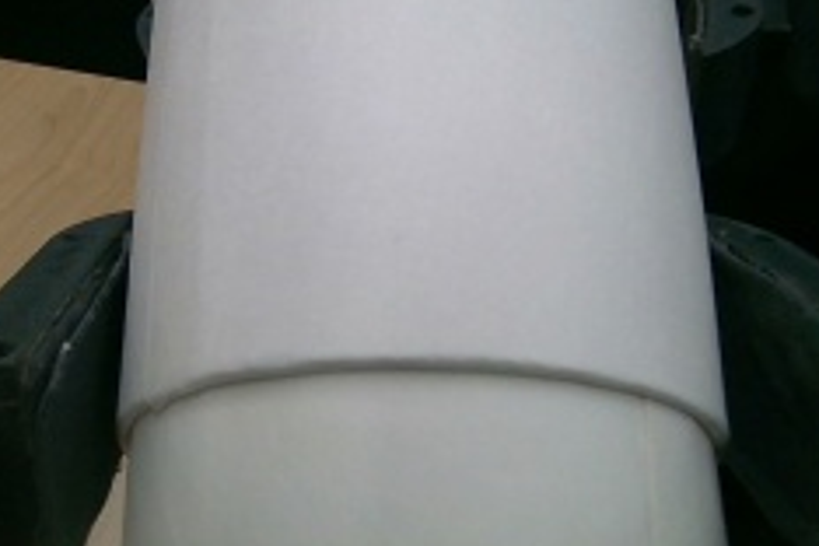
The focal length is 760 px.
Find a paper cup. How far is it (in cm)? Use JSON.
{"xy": [421, 397], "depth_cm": 5.8}
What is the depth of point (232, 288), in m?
0.07
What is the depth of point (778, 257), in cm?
7.8
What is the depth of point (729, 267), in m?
0.08
